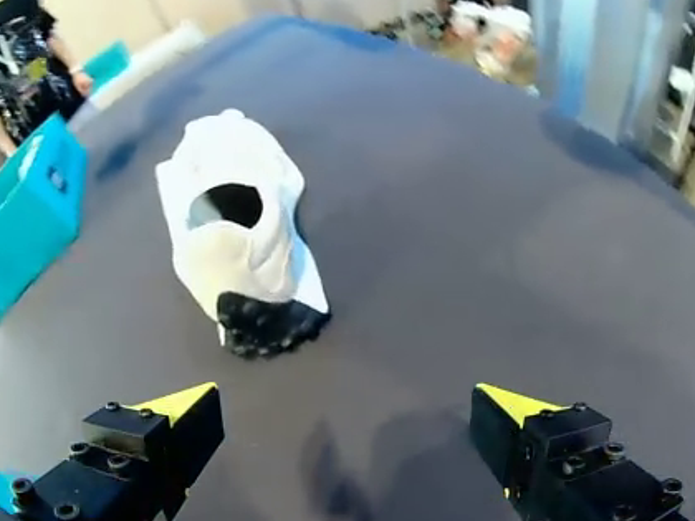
The camera sees the surface at 277,394 at a depth of twenty-five centimetres.
The distance between the camera and the surface at 101,128 comes out to seventy-one centimetres.
The distance between the camera and the surface at 181,37 comes out to one hundred thirty-three centimetres.
Seen from the camera, the surface at 452,432 lies at a depth of twenty centimetres.
The 3D distance between the surface at 442,381 and the surface at 136,40 comes to two hundred forty-five centimetres.
Compared with the surface at 442,381, the surface at 136,40 is farther from the lens by one hundred thirty-six centimetres.
